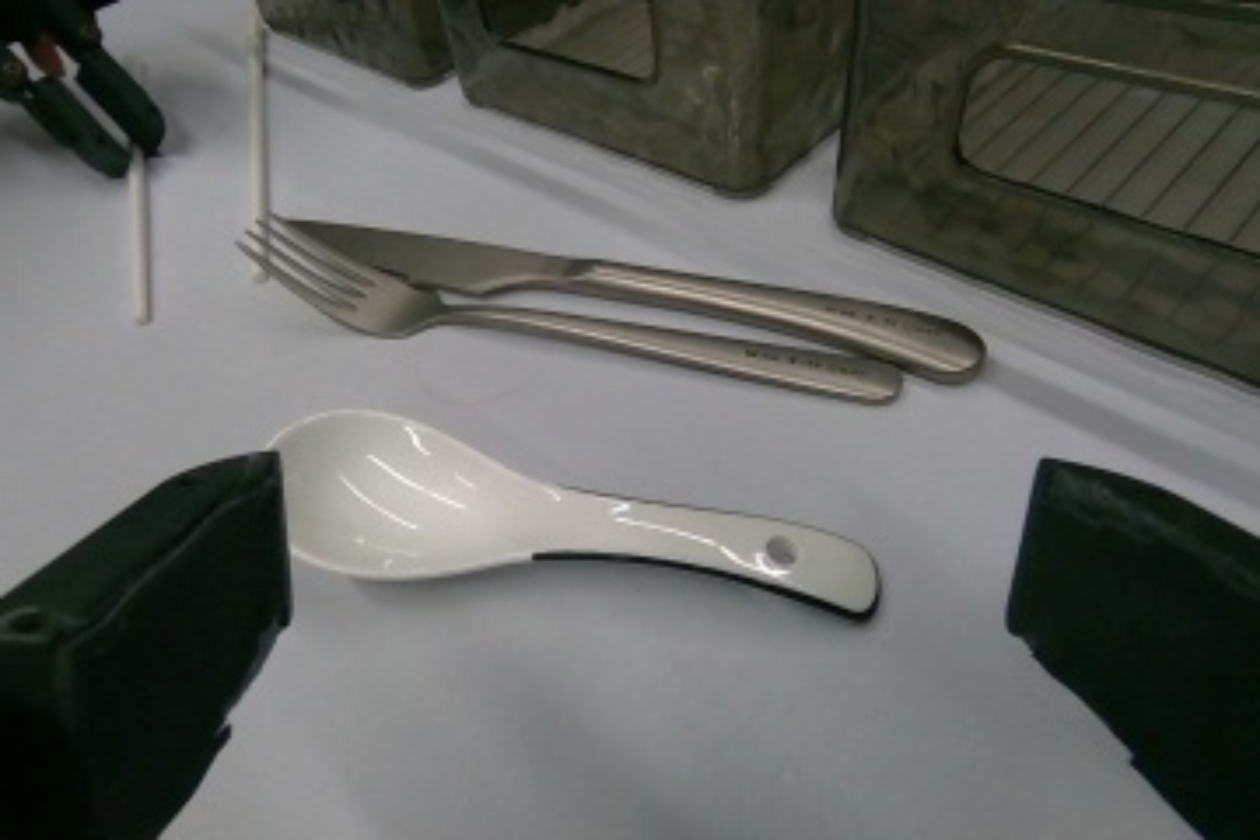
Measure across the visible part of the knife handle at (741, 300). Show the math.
Real size ≈ 10.9 cm
Edge pixels: (585, 262), (983, 359)
Size in the image = √((983 − 585)² + (359 − 262)²) = 410 px
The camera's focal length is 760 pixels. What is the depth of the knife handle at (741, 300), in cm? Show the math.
Depth = focal length × real size ÷ size in the image = 760 × 10.9 ÷ 410 = 20.2 cm
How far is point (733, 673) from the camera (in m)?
0.145
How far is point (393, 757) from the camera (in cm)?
14.6
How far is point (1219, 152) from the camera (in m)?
0.220
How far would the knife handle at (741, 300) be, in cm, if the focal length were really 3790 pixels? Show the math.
Depth = focal length × real size ÷ size in the image = 3790 × 10.9 ÷ 410 = 100.8 cm
